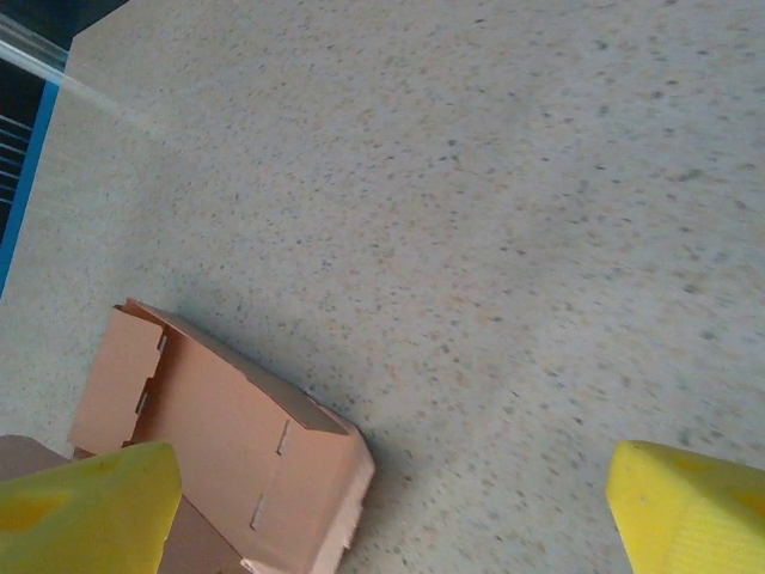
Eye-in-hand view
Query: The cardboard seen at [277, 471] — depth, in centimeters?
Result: Approx. 26.1 cm
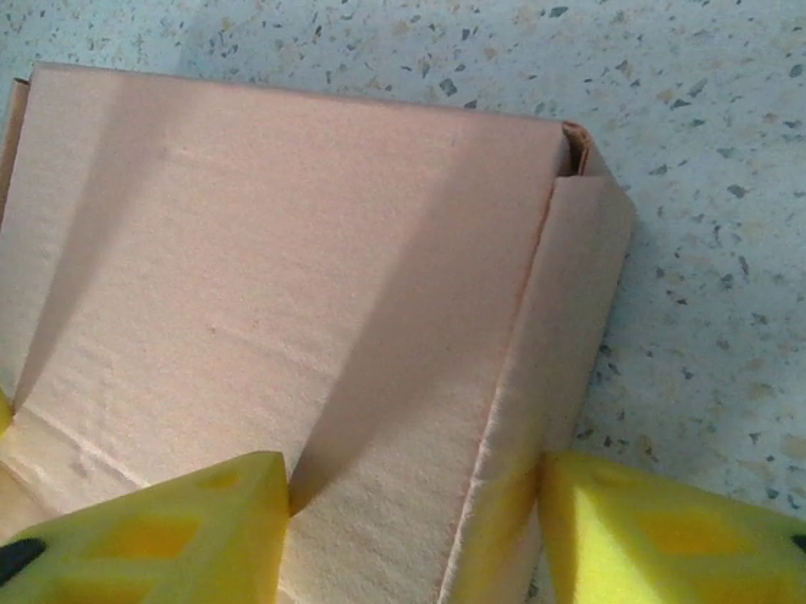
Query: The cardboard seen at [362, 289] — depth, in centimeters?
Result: Approx. 8.9 cm
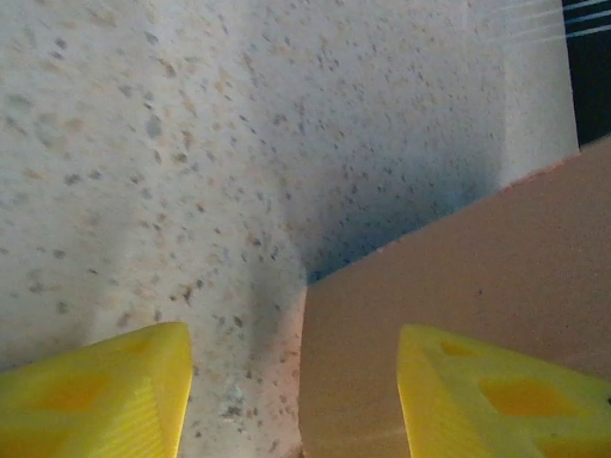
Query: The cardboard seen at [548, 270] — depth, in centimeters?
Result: Approx. 9.7 cm
